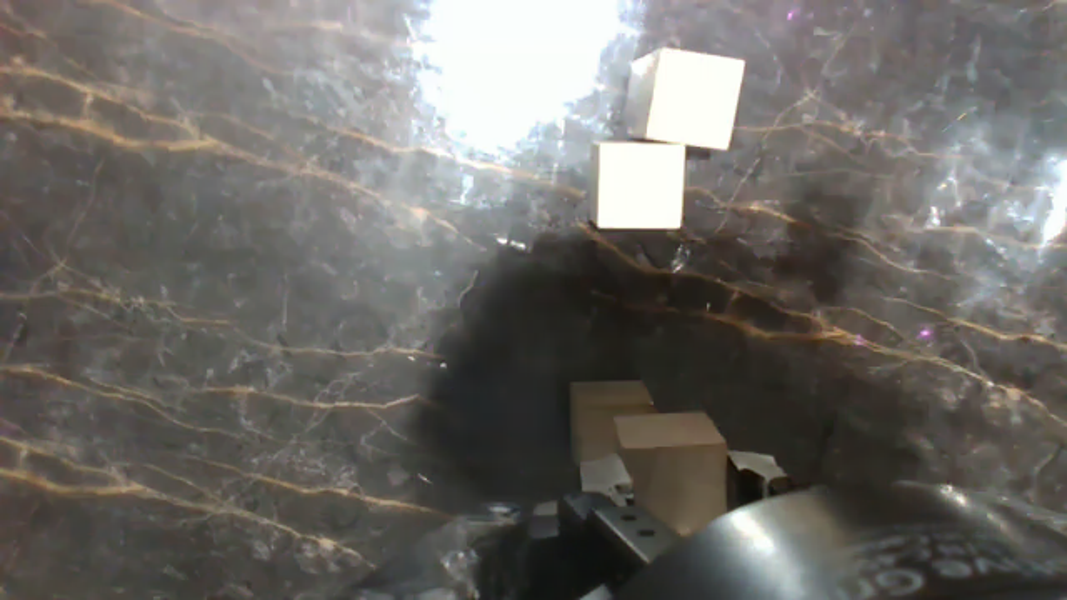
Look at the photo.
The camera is 11 in above the tabletop.
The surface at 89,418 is 0 in above the tabletop.
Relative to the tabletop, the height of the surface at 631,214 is 1 in.
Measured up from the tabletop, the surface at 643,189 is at 1 in.
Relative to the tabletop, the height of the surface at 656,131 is 1 in.
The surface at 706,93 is 1 in above the tabletop.
